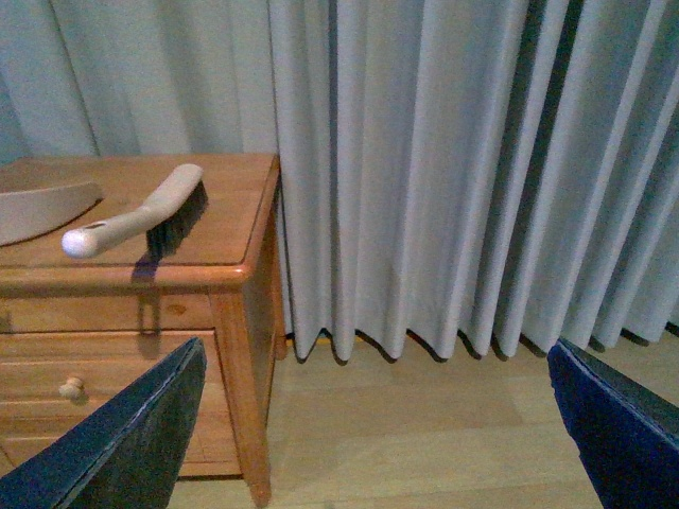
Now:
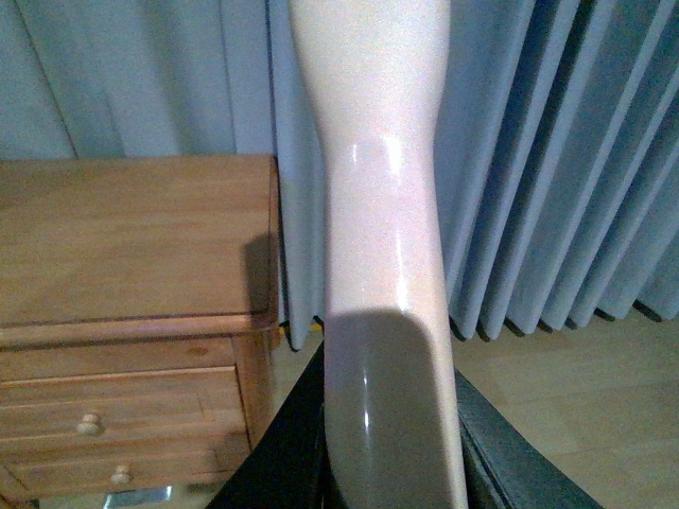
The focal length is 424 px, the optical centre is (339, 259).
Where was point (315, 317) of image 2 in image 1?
[323, 330]
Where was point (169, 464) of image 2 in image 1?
hidden
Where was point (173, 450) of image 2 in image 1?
hidden
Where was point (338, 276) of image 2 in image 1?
moved
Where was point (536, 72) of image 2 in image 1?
[530, 68]
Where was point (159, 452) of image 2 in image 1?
hidden
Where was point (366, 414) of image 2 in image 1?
out of view
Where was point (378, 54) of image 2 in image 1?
out of view
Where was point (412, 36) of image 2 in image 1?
out of view
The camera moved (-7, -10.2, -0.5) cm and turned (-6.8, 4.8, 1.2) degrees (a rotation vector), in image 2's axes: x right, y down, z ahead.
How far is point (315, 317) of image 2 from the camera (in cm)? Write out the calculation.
Same point in image 1: (323, 330)
Lens distortion: small
Corrected for the turn = (323, 330) rotated by (6.8, -4.8, -1.2) degrees = (289, 280)
Disparity in y = 280 - 317 = -37 px
Pixels from centre = 280 - 259 = 21 px
Depth = (focal length × move down - pixels from centre × move ahead) / disparity = (424 × (-10.2) - 21 × (-0.5)) / (-37) = (-4324.8 - (-10.5)) / (-37) = -4314.3 / (-37) = 116.6 cm
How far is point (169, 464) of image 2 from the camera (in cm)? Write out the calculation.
Same point in image 1: hidden, so can't triangulate
Depth by eye ≈ 64.8 cm
